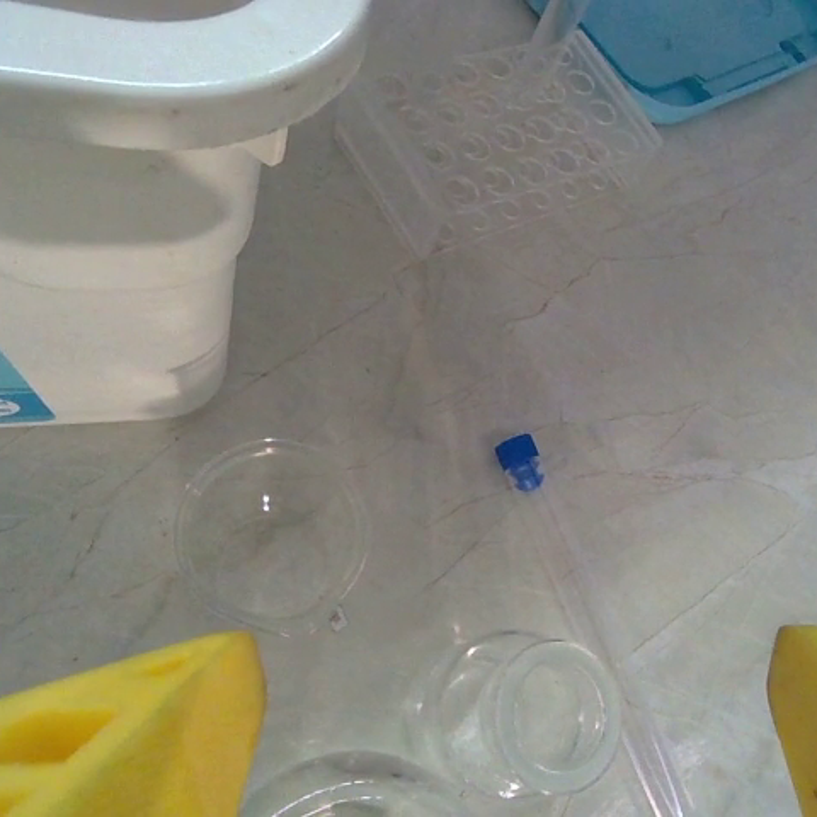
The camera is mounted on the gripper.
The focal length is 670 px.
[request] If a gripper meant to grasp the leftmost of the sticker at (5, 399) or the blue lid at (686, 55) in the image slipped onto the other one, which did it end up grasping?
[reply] the blue lid
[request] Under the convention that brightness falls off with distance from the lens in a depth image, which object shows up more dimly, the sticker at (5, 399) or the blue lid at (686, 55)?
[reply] the blue lid
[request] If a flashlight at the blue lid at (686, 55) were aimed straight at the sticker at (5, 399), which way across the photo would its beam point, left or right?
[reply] left
